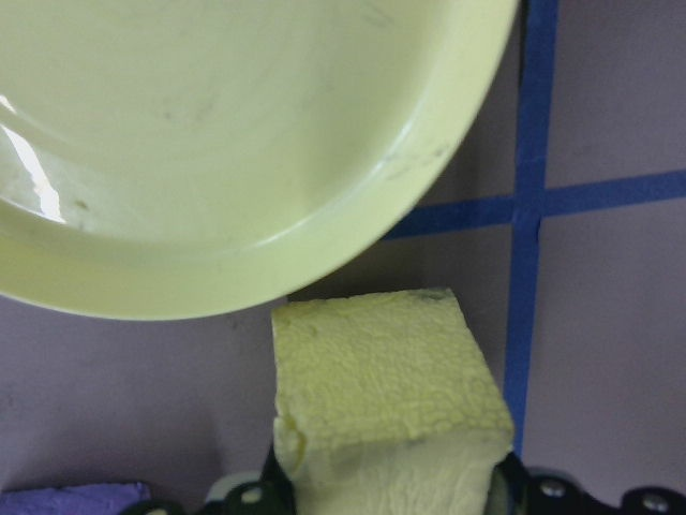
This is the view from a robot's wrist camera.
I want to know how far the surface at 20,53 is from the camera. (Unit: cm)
12.4cm

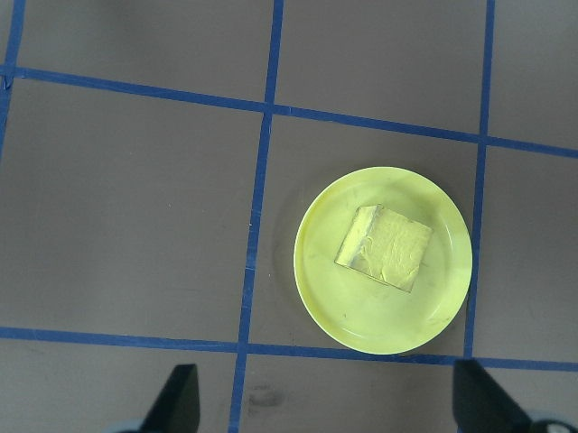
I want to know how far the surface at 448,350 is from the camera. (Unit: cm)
43.6cm

